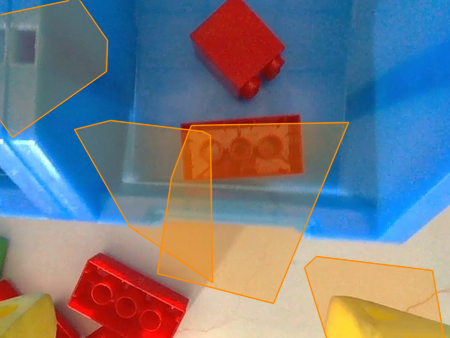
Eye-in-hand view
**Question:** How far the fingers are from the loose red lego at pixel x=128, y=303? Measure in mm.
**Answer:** 130 mm

